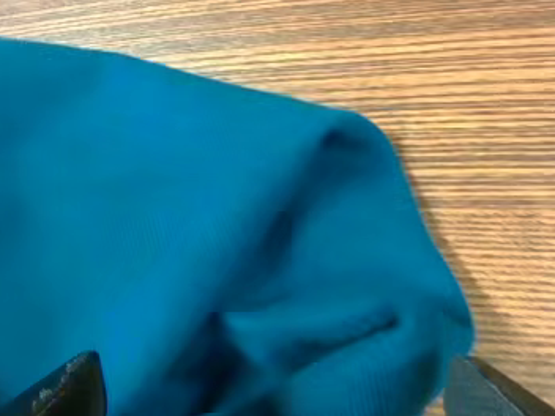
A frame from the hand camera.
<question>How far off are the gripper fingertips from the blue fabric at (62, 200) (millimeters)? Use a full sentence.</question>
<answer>The straight-line distance between the gripper tips and the blue fabric is 102mm.</answer>
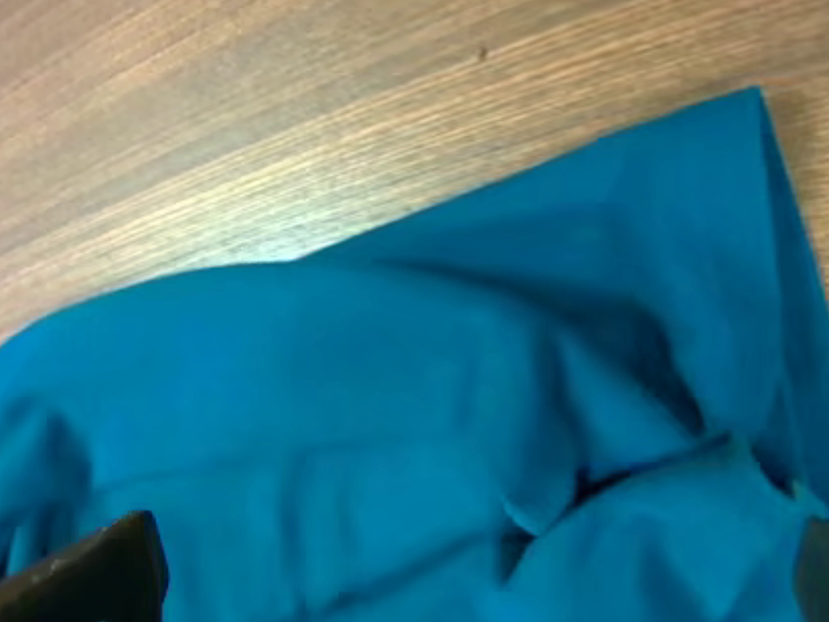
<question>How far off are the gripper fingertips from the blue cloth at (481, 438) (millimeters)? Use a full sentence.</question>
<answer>The straight-line distance between the gripper tips and the blue cloth is 130mm.</answer>
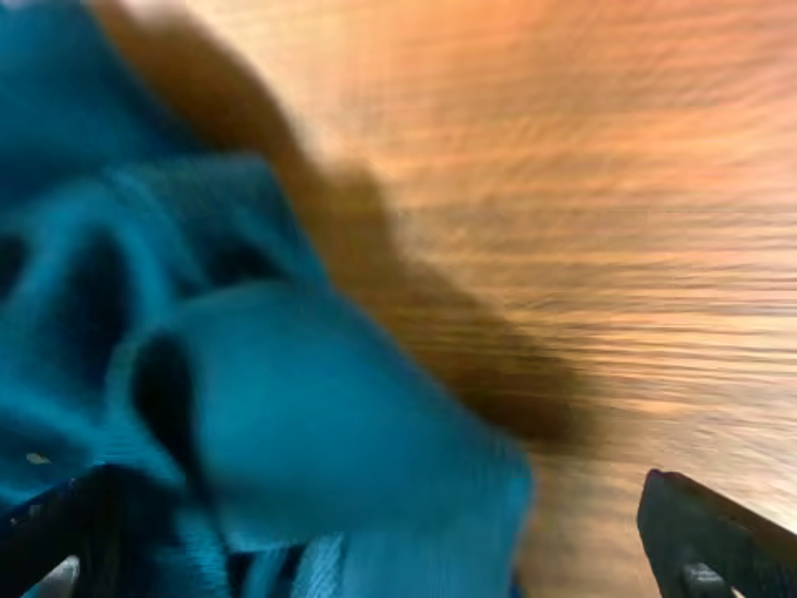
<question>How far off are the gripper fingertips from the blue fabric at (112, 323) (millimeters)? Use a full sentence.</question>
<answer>The straight-line distance between the gripper tips and the blue fabric is 66mm.</answer>
